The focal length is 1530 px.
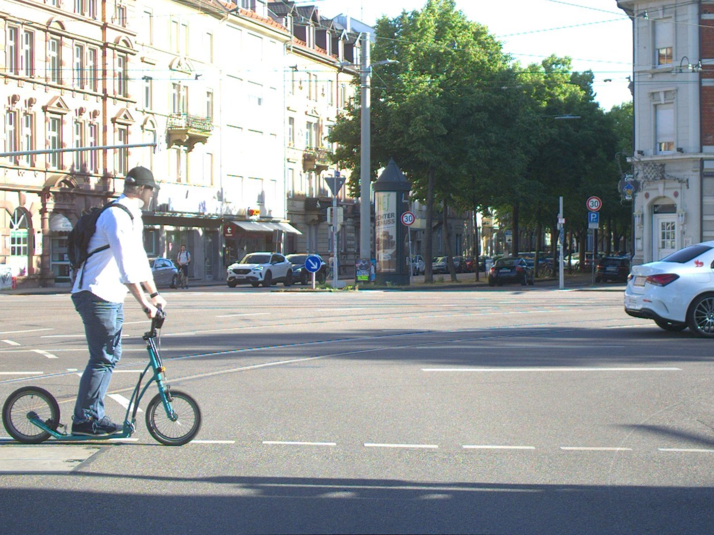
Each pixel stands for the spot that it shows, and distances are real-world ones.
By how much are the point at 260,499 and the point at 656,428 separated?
4.55 m

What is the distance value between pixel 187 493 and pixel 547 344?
12650 millimetres

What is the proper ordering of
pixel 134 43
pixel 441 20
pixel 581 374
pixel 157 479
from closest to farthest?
pixel 157 479
pixel 581 374
pixel 441 20
pixel 134 43

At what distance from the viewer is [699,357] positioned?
19.0 m

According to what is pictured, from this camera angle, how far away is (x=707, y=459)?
1053cm

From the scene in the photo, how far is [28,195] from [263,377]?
5158cm

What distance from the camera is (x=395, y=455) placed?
10.4 metres

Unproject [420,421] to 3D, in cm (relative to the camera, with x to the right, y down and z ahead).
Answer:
(51, 124, 1239)

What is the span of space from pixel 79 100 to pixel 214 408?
5813 cm

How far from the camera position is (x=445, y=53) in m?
67.8

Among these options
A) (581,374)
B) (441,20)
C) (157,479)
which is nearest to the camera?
(157,479)

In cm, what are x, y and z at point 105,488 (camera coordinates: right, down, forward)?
(-145, 127, 886)

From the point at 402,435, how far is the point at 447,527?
3.50 metres

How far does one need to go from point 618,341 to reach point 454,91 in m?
47.5

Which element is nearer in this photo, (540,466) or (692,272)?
(540,466)

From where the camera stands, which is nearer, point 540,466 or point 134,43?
point 540,466

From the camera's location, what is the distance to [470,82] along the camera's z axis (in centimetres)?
7001

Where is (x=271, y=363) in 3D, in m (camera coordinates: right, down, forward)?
(-0.98, 1.09, 17.49)

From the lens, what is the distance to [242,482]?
930 centimetres

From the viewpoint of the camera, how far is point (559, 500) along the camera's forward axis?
8.93 meters

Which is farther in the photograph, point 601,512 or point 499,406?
point 499,406

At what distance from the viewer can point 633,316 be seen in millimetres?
21970

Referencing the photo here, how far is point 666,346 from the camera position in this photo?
67.8ft
